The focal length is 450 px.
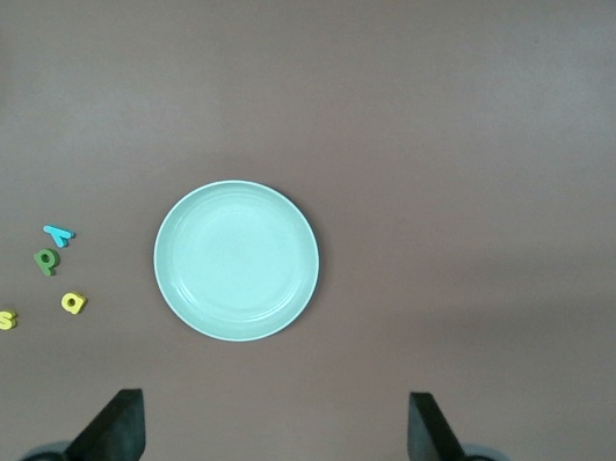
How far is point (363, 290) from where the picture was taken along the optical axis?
568mm

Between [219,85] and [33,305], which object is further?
[33,305]

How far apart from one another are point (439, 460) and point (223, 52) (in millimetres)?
515

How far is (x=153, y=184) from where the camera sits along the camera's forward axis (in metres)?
0.556

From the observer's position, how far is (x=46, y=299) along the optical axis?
0.580 meters

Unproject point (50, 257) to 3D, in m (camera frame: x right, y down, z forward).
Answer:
(-0.327, 0.035, 0.568)

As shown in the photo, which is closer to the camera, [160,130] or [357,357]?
[160,130]

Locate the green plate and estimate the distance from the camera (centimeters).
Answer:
[236, 260], 56.3 centimeters

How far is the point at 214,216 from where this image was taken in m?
0.555

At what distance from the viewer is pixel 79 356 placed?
59.0 cm

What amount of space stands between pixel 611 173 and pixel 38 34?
708 millimetres

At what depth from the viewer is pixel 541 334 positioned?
0.571 metres

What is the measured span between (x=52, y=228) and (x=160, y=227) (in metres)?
0.135

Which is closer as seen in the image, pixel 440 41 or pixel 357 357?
pixel 440 41

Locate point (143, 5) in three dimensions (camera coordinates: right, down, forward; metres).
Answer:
(-0.192, -0.264, 0.526)

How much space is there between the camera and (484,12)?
519 mm

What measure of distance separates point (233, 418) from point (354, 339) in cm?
19.6

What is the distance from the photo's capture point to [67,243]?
22.37 inches
